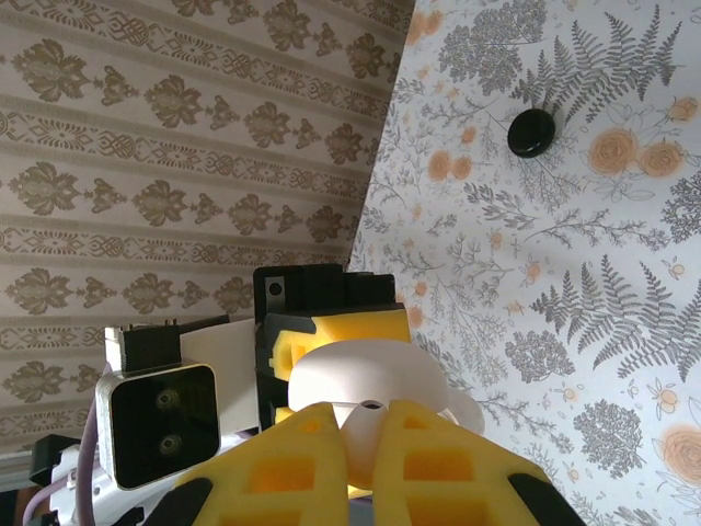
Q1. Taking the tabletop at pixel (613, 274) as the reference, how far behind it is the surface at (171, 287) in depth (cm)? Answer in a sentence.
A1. From the viewpoint, the surface at (171, 287) is farther than the tabletop at pixel (613, 274) by approximately 29.3 centimetres.

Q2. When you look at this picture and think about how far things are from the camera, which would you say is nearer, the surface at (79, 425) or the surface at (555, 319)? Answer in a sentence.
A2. Between the surface at (79, 425) and the surface at (555, 319), the lens is nearest to the surface at (555, 319).

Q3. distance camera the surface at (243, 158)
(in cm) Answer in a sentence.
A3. Relative to the camera, the surface at (243, 158) sits at a depth of 64.9 centimetres.

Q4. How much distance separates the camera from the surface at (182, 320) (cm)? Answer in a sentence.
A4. The camera sees the surface at (182, 320) at a depth of 69.3 centimetres.

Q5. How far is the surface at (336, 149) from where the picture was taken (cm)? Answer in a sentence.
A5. Measured from the camera, the surface at (336, 149) is 72.1 centimetres away.

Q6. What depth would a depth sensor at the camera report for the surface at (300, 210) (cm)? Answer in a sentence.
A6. From the lens, the surface at (300, 210) is about 72.9 centimetres away.

